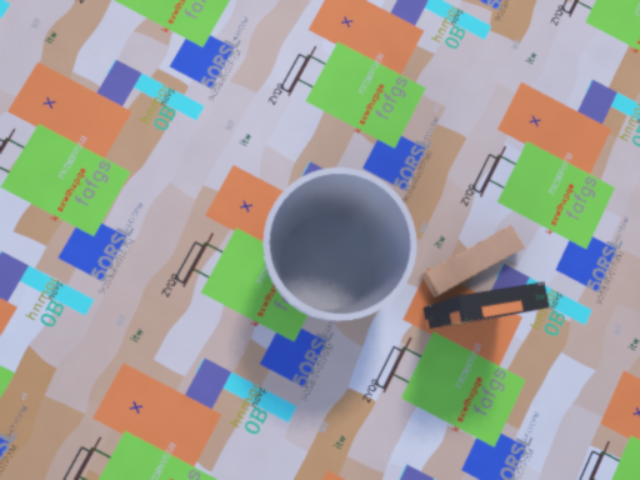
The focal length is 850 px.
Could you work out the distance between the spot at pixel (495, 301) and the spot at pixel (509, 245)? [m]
0.103 meters
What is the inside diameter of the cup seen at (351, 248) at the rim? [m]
0.082 meters
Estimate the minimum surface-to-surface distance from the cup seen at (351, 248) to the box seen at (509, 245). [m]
0.027 meters
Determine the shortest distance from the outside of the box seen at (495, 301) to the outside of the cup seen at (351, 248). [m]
0.028 meters
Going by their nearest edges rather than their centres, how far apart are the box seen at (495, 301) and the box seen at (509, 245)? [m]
0.006 meters
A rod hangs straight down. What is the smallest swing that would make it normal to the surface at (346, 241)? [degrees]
0°
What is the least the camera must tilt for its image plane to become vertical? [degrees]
80°
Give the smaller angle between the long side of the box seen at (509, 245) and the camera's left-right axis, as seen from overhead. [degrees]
29°
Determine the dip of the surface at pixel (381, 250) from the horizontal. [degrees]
83°
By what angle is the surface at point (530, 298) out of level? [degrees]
0°
